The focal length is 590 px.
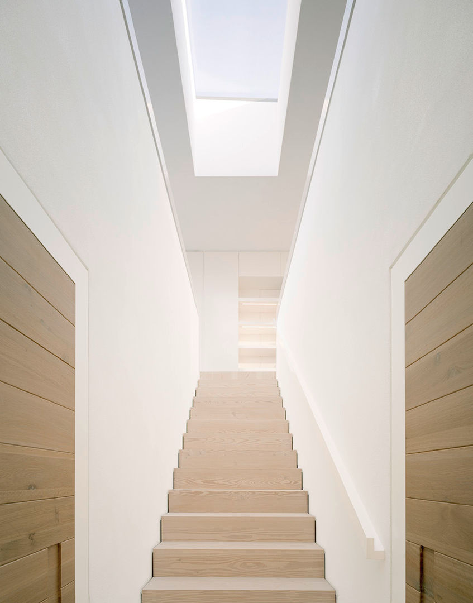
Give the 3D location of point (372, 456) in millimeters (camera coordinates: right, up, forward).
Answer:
(514, -586, 2223)

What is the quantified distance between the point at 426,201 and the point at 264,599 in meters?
2.15

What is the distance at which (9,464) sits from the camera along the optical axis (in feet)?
4.12

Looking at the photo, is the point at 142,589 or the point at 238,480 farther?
the point at 238,480

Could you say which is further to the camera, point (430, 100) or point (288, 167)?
point (288, 167)

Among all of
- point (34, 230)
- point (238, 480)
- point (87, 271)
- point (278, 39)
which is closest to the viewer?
point (34, 230)

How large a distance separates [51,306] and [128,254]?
107cm

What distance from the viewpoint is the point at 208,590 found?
9.42 feet

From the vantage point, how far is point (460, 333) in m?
1.42

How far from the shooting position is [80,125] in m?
1.85

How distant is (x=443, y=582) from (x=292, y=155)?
4.84m

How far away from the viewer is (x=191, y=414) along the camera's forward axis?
505 cm

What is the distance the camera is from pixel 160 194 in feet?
12.0

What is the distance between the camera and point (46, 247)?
1519 mm

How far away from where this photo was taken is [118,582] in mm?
2305

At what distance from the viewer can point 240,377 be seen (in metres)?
6.72

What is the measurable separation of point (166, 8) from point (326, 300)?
2.25 metres

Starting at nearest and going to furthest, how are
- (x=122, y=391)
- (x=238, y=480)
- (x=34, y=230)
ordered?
(x=34, y=230), (x=122, y=391), (x=238, y=480)

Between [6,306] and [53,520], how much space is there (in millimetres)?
608

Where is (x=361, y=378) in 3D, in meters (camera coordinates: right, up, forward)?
(0.52, -0.32, 2.44)

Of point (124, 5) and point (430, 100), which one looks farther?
point (124, 5)

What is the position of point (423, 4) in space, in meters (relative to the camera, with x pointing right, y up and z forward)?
(0.52, 0.83, 1.65)

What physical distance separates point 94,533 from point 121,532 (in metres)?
0.44
